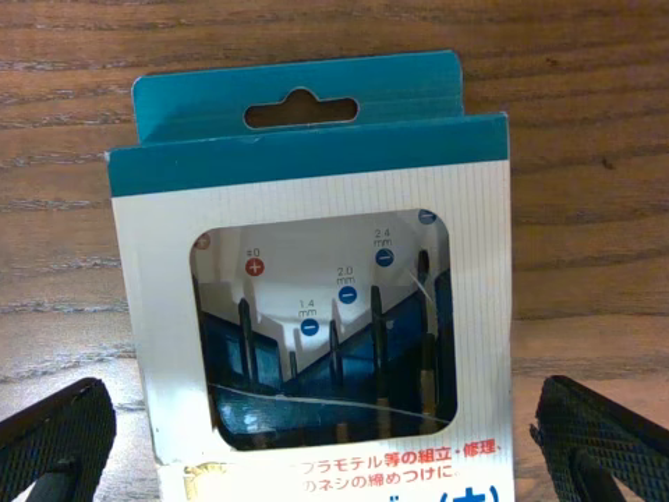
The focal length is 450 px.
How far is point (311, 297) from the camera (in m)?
0.098
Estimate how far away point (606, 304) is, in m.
0.112
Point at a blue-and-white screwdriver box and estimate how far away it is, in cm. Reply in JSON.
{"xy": [312, 234], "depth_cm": 9.7}
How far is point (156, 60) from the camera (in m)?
0.100
